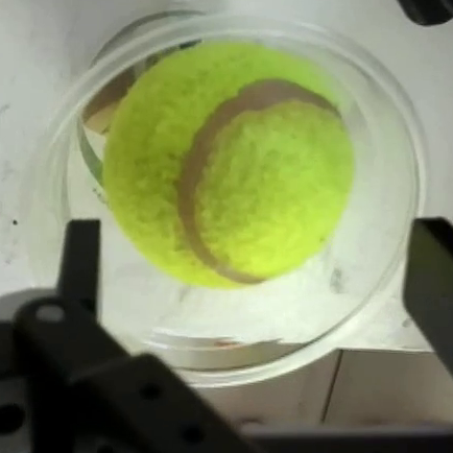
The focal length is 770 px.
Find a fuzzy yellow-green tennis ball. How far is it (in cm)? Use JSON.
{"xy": [227, 152], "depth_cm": 16.7}
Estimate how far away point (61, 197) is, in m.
0.289
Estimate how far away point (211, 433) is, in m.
0.087
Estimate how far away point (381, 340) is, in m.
0.336
